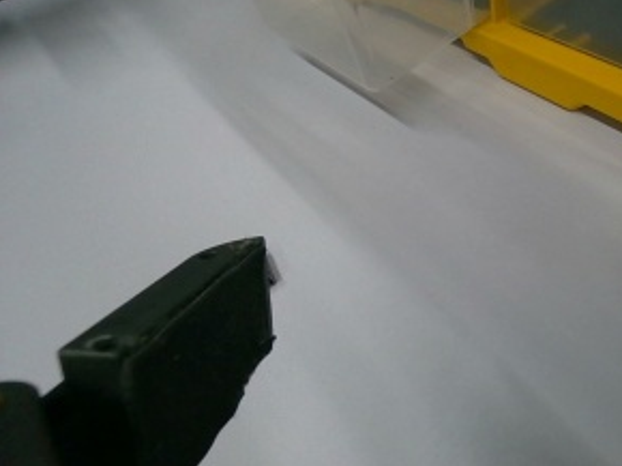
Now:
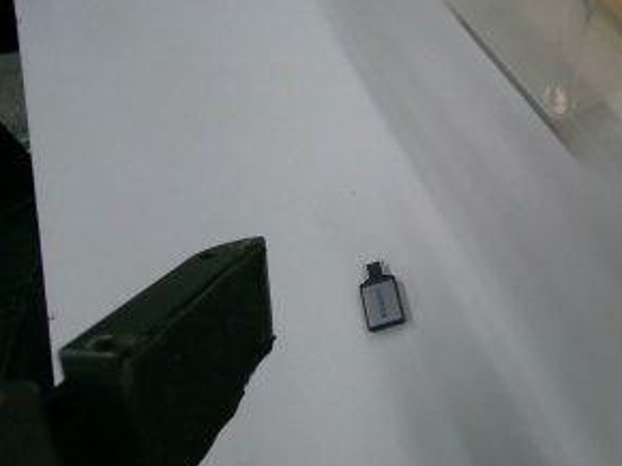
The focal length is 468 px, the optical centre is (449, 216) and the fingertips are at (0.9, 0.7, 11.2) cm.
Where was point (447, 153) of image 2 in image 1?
[301, 150]
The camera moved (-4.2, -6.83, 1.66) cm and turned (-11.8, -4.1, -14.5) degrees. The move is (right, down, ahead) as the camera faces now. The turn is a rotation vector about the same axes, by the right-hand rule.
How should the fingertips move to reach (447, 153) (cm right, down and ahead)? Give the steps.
Same point in image 1: (301, 150)
Lens distortion: small
Without the rotation = (301, 150) rotated by (11.8, 4.1, 14.5) degrees = (364, 17)
Shift in y = 17 - 153 = -136 px
Pixels from centre = 17 - 216 = -199 px
Depth = (focal length * move down - pixels from centre * move ahead) / shift = (468 * (-6.83) - (-199) * 1.66) / (-136) = (-3196.44 - (-330.34)) / (-136) = -2866.1 / (-136) = 21.1 cm
Right of the camera = (x - centre x) * depth / focal length = (447 - 449) * 21.1 / 468 = -0.1 cm
Down from the camera = (y - centre y) * depth / focal length = (153 - 216) * 21.1 / 468 = -2.8 cm
From the fingertips = (right, down, depth) - fingertips = (-0.1, -2.8, 21.1) - (0.9, 0.7, 11.2) = (-1.0, -3.5, 9.9) cm
Is that point where the fingertips would close? no
